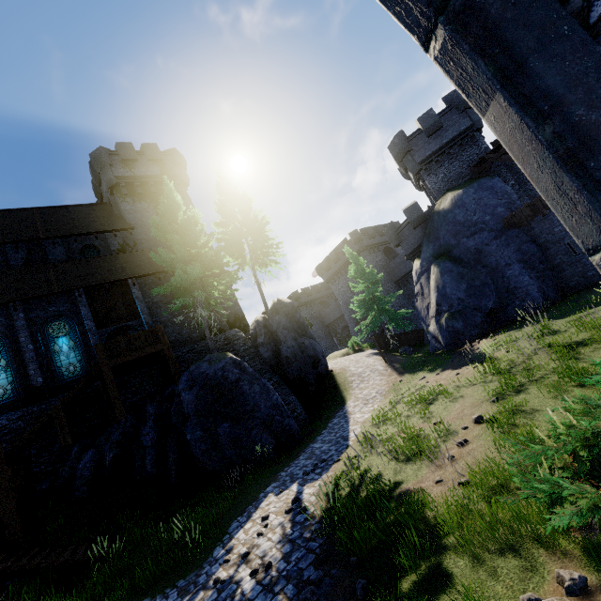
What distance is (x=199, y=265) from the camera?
59.7ft

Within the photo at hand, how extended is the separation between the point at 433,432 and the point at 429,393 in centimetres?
402

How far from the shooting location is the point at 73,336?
17875mm

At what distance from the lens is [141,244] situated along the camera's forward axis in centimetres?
2523

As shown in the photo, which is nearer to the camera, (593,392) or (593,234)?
(593,234)

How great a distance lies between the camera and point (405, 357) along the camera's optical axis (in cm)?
2273

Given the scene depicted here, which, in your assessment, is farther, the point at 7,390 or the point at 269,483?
the point at 7,390

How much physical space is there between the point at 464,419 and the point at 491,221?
16.5m

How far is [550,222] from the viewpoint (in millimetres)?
17594

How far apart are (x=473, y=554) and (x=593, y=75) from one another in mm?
5435

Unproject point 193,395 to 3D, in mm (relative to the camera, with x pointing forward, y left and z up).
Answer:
(15570, 5523, -4939)

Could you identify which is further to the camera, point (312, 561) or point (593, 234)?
point (312, 561)

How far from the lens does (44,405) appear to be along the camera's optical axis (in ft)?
51.0

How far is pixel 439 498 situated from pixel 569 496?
2.82m

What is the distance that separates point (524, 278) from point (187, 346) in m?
21.6

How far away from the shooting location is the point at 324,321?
59.3m

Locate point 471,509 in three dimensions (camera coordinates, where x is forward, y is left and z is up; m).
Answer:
(4.71, -2.69, -3.28)

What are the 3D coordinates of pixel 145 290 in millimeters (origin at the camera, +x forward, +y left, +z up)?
(20797, 10756, 682)

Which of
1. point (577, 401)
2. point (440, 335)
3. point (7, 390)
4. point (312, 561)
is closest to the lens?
point (577, 401)

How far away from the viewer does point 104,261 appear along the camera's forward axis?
2144 centimetres

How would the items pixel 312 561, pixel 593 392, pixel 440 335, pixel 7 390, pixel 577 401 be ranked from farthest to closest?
1. pixel 440 335
2. pixel 7 390
3. pixel 593 392
4. pixel 312 561
5. pixel 577 401

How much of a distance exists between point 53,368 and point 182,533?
40.6 ft

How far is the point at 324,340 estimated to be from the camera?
5697 centimetres
